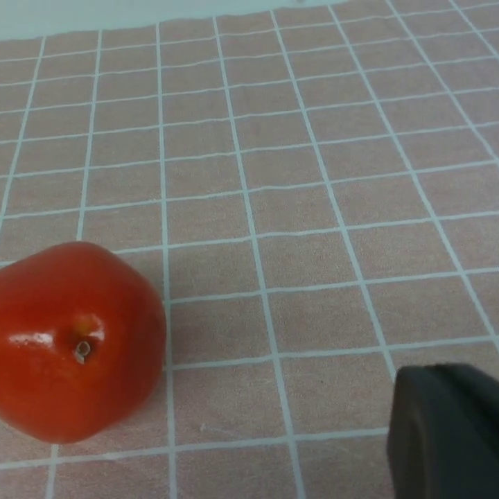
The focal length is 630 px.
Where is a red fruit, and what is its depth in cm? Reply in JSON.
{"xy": [65, 340], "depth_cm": 21.6}
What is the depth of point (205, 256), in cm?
33.6
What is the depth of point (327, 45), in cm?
48.4
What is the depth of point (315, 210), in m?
0.354
